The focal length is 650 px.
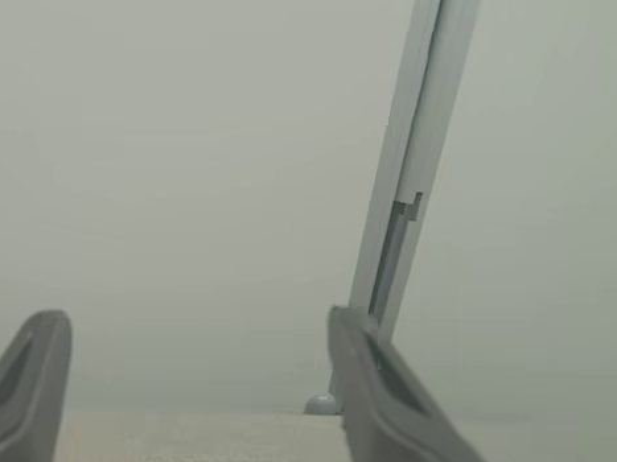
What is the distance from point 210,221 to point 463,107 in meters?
0.310

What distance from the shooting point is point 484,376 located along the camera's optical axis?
2.841 feet

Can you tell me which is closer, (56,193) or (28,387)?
(28,387)

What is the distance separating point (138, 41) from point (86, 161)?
0.422 feet

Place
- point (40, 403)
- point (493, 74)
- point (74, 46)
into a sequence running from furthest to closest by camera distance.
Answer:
point (493, 74)
point (74, 46)
point (40, 403)

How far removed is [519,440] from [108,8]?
20.60 inches

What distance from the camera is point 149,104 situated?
646 millimetres

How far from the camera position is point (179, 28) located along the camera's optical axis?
638 millimetres

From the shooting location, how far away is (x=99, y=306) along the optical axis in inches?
26.67

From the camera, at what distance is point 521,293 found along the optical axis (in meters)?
0.846

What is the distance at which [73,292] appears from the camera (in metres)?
0.664

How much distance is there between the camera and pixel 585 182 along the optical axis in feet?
2.716

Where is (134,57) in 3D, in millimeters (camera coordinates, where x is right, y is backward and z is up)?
(-171, -631, 171)

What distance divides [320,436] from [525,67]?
511 mm

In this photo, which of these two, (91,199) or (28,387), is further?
(91,199)

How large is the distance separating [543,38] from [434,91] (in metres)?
0.135

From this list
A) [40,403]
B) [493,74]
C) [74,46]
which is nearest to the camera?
[40,403]

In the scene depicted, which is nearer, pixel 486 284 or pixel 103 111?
pixel 103 111

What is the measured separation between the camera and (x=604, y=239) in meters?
0.855

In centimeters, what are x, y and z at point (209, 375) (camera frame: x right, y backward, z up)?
(-11.5, -73.9, -17.0)

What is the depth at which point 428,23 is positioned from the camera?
725 mm

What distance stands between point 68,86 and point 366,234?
0.362 meters

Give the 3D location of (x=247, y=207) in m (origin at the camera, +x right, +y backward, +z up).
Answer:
(-0.066, -0.705, 0.024)
